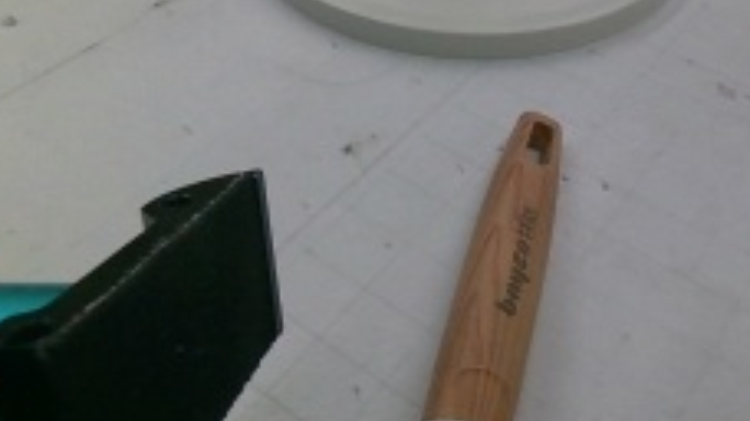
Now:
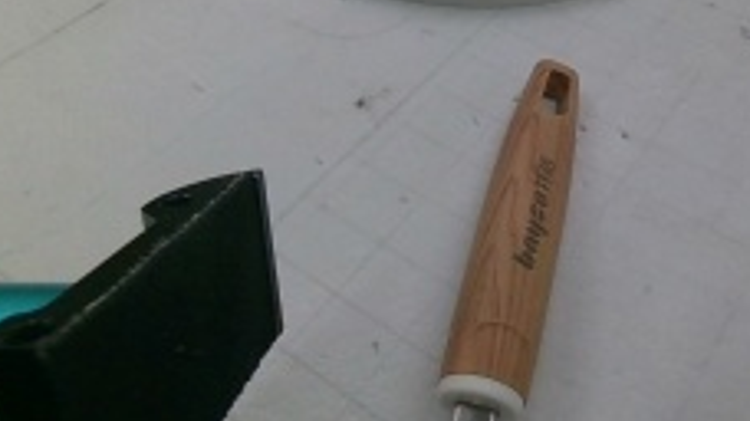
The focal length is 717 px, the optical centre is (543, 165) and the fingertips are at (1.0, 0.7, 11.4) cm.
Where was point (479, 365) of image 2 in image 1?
[461, 411]
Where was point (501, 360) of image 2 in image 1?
[482, 406]
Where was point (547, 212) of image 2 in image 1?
[529, 260]
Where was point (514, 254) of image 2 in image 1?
[497, 301]
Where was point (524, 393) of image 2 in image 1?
out of view
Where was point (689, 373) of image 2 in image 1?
out of view
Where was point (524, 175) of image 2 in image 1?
[508, 224]
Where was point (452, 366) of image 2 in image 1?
[433, 412]
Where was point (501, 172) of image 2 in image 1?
[485, 220]
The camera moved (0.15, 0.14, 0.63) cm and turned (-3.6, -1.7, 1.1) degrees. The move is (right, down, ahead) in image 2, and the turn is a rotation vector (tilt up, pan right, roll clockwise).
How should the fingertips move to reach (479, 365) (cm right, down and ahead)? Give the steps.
Same point in image 1: (461, 411)
Lens distortion: small
With the camera's turn undone = (461, 411) rotated by (3.6, 1.7, -1.1) degrees = (488, 362)
Disparity in x = 488 - 479 = 9 px, too small to triangulate
Estimated depth: about 16.0 cm
Right of the camera = (x - centre x) * depth / focal length = (479 - 543) * 16.0 / 717 = -1.4 cm
Down from the camera = (y - centre y) * depth / focal length = (365 - 165) * 16.0 / 717 = 4.5 cm
Offset = (right, down, depth) - fingertips = (-1.4, 4.5, 16.0) - (1.0, 0.7, 11.4) = (-2.4, 3.8, 4.6) cm
Would the fingertips close on that exact spot? no
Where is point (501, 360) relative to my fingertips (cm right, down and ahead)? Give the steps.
Same point in image 1: (482, 406)
Lens distortion: small
With the camera's turn undone = (482, 406) rotated by (3.6, 1.7, -1.1) degrees = (508, 357)
Disparity in x = 508 - 501 = 7 px, too small to triangulate
Estimated depth: about 16.2 cm
Right of the camera = (x - centre x) * depth / focal length = (501 - 543) * 16.2 / 717 = -0.9 cm
Down from the camera = (y - centre y) * depth / focal length = (360 - 165) * 16.2 / 717 = 4.4 cm
Offset = (right, down, depth) - fingertips = (-0.9, 4.4, 16.2) - (1.0, 0.7, 11.4) = (-1.9, 3.7, 4.8) cm
Would the fingertips close on that exact spot? no
